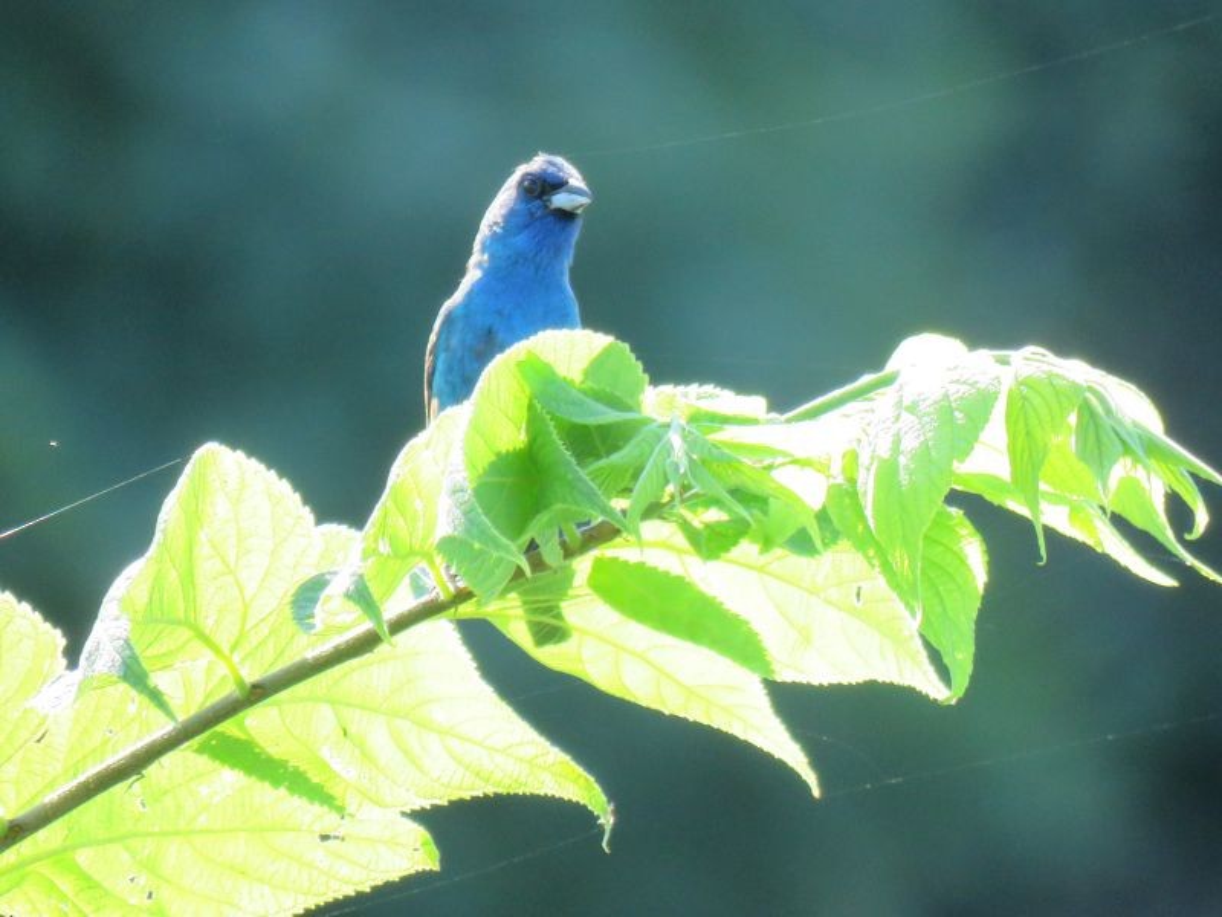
further back: the large green leaf @ (921,445) or the green leaf @ (414,731) ... The green leaf.
3D dist the large green leaf @ (921,445) to the green leaf @ (414,731) ... 19.9 cm.
Distance (the spot at (281,512), the spot at (208,677)) ... 5.1 cm.
line length the spot at (168,622) to the spot at (411,767) ... 8.9 cm.
the spot at (411,767) distance to camera ... 89.8 cm.
